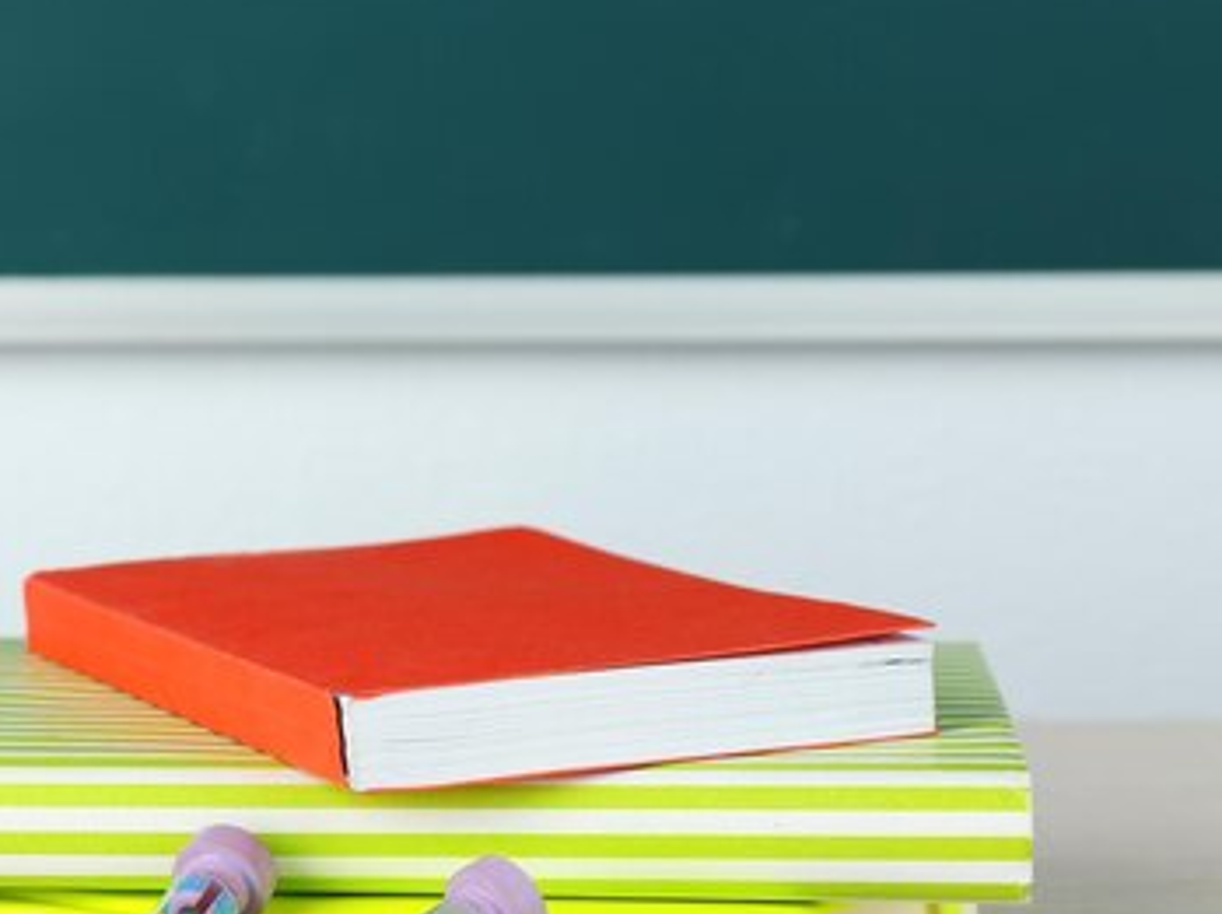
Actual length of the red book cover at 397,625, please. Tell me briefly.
15.0 centimeters, roughly.

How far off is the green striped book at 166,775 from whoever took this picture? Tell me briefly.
The depth is 84.5 centimeters.

